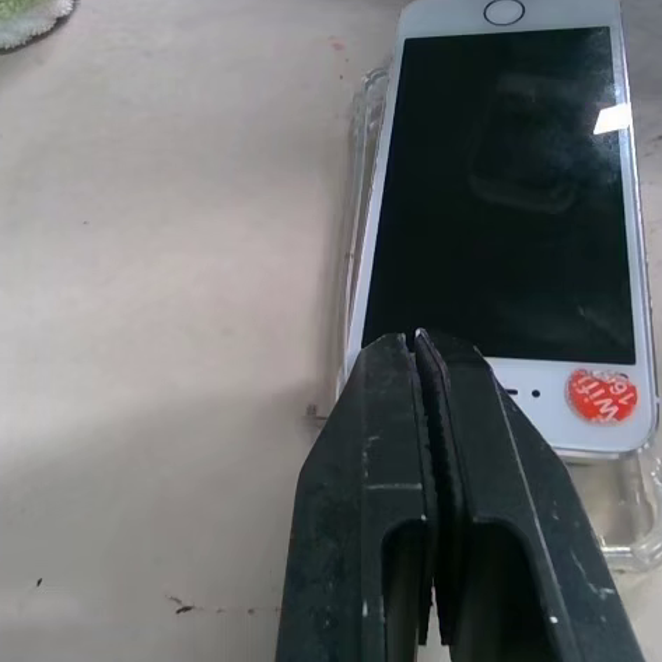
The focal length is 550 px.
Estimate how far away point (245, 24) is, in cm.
18.0
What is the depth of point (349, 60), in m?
0.17
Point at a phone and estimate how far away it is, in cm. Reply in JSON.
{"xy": [503, 242], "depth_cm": 11.8}
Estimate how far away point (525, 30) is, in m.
0.14
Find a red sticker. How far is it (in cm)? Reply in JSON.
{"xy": [602, 396], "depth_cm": 9.7}
